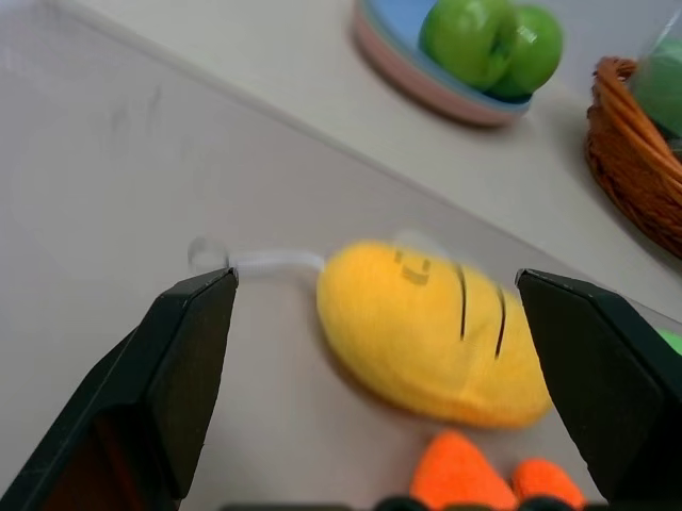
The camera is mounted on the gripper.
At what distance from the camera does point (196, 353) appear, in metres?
0.076 m.
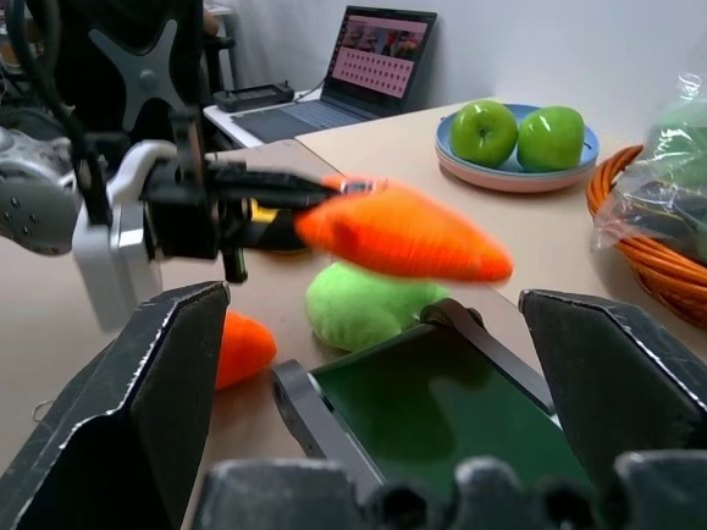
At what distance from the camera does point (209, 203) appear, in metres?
0.242 m.
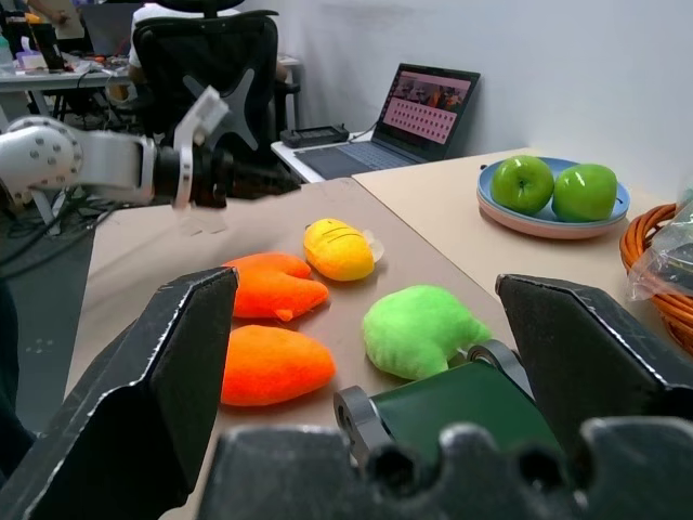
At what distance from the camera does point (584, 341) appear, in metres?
0.071 m.
